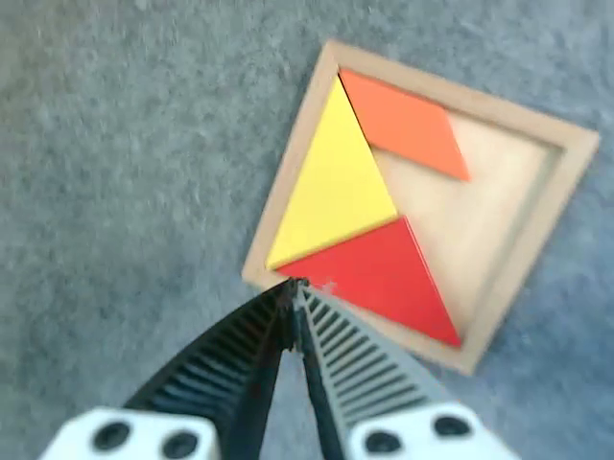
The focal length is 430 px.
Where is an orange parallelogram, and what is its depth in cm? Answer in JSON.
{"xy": [403, 126], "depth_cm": 19.5}
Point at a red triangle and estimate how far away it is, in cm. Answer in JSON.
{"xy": [379, 274], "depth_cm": 20.6}
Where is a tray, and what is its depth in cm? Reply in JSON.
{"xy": [526, 249], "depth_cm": 19.9}
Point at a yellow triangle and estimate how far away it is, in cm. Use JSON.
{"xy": [331, 197], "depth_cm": 20.4}
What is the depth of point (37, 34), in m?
0.229
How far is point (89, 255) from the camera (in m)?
0.243
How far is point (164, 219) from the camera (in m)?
0.231
